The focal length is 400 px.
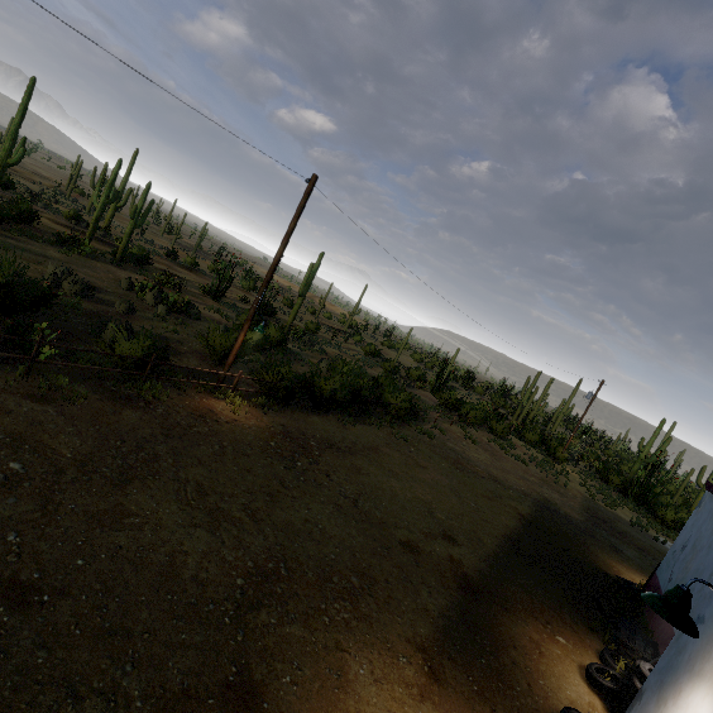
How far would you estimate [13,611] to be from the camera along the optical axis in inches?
175

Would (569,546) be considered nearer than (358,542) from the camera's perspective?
No

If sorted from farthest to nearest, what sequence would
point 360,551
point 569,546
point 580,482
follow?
point 580,482
point 569,546
point 360,551

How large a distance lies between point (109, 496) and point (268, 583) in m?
2.95

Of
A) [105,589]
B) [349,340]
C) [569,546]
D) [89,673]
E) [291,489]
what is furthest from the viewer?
[349,340]

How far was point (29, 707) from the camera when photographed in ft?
12.5

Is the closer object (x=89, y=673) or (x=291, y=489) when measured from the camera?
(x=89, y=673)

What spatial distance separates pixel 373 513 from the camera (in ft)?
33.4

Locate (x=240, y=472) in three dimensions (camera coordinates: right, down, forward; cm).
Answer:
(-259, 259, 916)

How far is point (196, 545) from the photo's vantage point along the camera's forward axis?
6.47m

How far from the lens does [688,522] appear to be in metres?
13.2

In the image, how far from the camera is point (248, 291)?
6375cm

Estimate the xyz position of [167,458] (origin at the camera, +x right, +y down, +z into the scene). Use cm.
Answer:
(-387, 208, 836)

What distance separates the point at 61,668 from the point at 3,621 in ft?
2.66

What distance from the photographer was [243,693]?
4.83 m

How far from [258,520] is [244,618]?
2.18 m

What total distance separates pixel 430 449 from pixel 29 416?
15.2 meters

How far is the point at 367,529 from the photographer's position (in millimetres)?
9338

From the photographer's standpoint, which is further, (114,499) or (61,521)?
(114,499)

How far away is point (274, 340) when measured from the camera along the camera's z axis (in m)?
25.1

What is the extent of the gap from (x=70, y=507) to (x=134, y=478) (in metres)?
1.27

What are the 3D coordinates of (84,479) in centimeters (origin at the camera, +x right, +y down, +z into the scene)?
(-451, 204, 676)

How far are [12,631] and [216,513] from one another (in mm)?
3331
